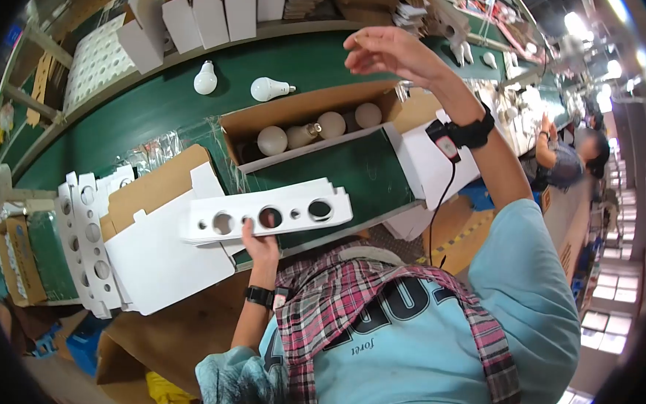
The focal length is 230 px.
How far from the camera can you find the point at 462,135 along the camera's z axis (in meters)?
0.263

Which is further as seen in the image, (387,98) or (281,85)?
(281,85)

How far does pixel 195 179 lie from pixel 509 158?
0.636m

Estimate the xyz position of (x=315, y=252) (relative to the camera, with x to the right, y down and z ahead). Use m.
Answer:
(-0.024, 0.159, 0.701)

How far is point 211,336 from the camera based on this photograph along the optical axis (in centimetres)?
92.6

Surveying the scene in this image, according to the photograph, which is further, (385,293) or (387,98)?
(387,98)

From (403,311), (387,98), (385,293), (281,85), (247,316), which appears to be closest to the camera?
(403,311)

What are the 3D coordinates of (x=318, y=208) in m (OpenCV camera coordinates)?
(-0.011, 0.015, 0.523)

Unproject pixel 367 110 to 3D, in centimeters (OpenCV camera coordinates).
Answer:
(10.6, -21.3, 49.5)

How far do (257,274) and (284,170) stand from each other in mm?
272

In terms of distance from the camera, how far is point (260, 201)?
0.514 m

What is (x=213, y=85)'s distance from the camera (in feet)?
1.613

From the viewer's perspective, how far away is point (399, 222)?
4.390ft

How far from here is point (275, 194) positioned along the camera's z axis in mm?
523

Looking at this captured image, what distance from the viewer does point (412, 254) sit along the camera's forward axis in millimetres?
1483

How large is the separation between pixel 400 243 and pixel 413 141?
3.339ft

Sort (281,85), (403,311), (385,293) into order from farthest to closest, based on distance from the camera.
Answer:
(281,85)
(385,293)
(403,311)

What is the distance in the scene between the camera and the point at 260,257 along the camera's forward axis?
447mm

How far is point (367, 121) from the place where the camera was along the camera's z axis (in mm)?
504

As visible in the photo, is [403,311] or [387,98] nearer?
[403,311]

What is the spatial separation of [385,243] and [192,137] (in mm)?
1276

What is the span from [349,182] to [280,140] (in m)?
0.238

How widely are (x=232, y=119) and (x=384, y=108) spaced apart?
350 mm
